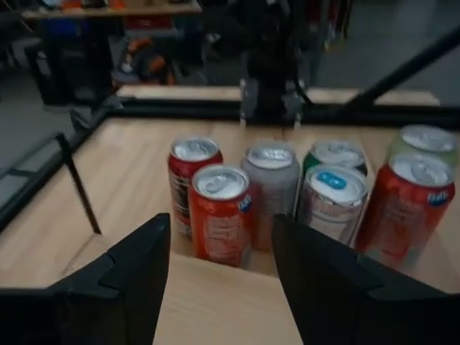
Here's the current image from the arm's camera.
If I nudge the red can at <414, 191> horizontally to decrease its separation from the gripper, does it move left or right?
Left
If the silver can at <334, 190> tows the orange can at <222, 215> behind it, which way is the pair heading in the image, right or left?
Right
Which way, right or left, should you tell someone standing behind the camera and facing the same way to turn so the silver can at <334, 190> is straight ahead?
Right
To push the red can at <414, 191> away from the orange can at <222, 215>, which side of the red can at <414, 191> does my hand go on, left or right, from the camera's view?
Left
